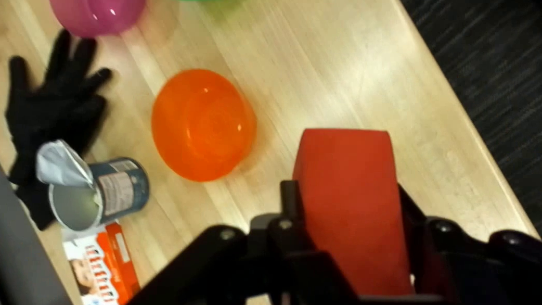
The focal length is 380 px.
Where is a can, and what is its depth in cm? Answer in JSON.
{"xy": [87, 206], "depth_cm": 43.8}
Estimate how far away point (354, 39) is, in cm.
38.8
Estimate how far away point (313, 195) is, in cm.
14.4
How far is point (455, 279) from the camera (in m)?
0.093
